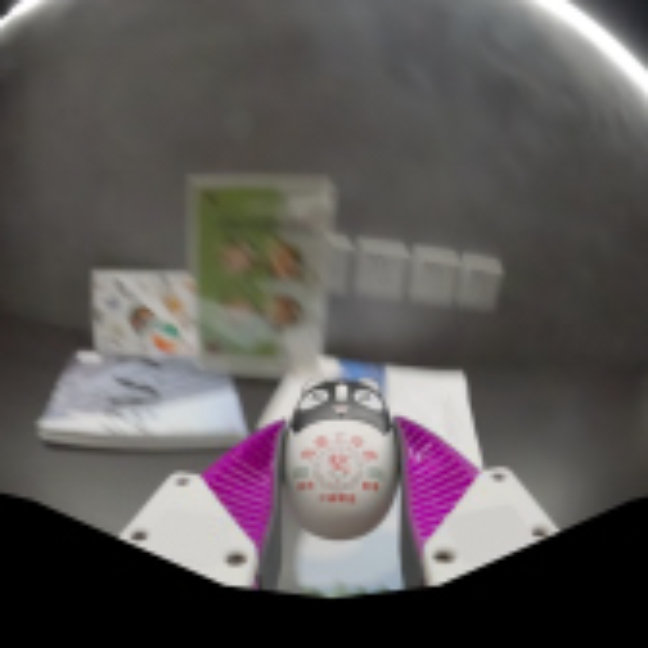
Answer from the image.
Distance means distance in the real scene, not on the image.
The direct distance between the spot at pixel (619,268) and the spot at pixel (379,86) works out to 0.749 metres.
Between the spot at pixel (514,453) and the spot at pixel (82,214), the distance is 0.866 metres.
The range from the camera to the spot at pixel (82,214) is 0.506 metres.
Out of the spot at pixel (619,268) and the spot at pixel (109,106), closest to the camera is the spot at pixel (109,106).
